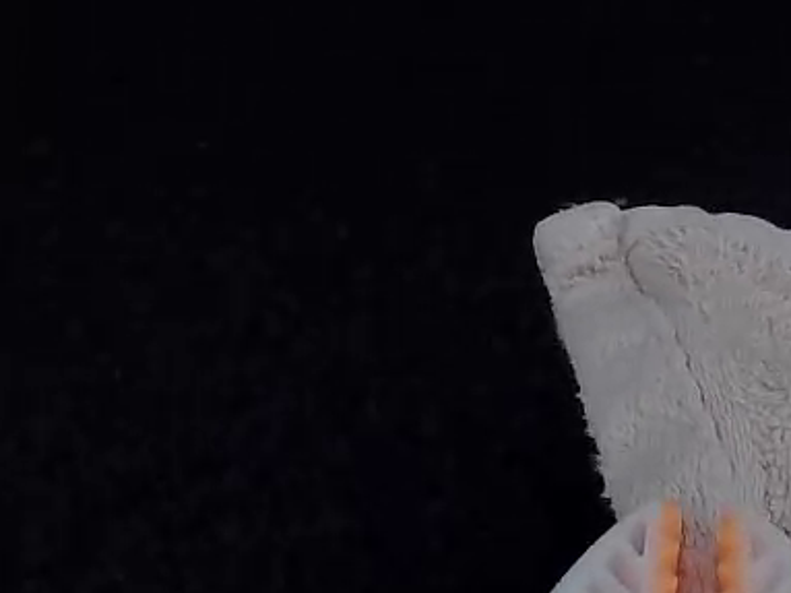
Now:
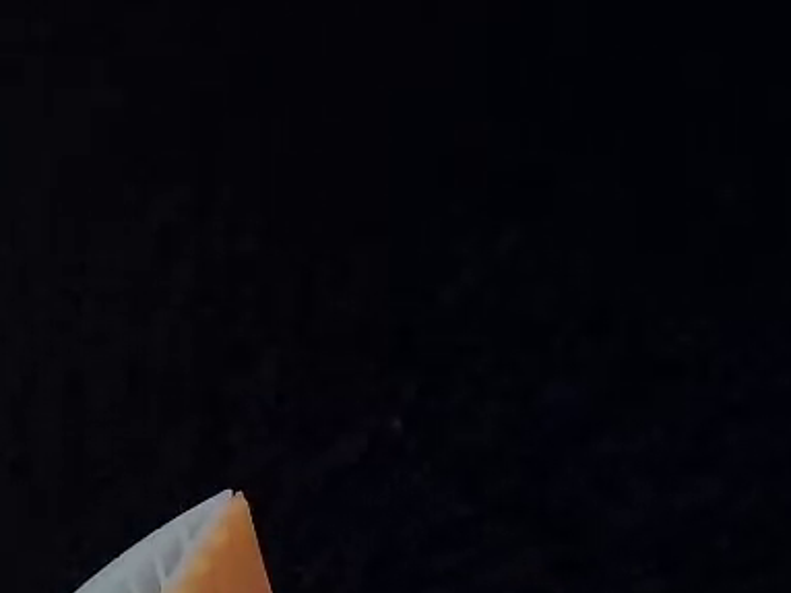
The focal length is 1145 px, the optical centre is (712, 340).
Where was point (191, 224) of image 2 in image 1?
out of view
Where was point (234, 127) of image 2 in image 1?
out of view
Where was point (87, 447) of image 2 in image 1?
out of view
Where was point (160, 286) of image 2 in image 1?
out of view
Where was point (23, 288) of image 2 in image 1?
out of view
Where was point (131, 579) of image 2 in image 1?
on the gripper
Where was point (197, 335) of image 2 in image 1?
out of view
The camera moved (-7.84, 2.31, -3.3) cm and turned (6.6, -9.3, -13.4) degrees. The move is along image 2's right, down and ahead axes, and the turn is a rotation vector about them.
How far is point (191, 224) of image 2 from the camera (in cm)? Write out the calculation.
In image 1: out of view, so can't triangulate
Depth by eye ≈ 23.3 cm
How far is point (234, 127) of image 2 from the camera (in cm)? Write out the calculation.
In image 1: out of view, so can't triangulate
Depth by eye ≈ 24.9 cm
